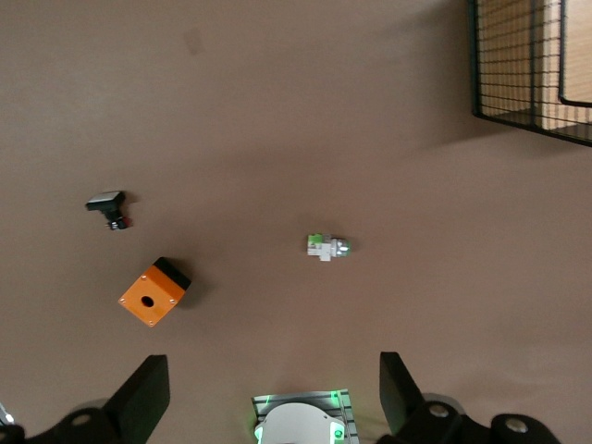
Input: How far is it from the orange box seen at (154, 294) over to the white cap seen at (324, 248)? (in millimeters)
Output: 282 millimeters.
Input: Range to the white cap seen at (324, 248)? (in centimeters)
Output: 54.4 centimeters.
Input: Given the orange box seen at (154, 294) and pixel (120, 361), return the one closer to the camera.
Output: The orange box seen at (154, 294).
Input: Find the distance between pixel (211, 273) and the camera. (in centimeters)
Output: 62.0 centimeters.
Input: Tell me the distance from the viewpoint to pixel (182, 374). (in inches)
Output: 28.2 inches.
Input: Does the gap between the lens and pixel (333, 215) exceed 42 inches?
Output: Nope.
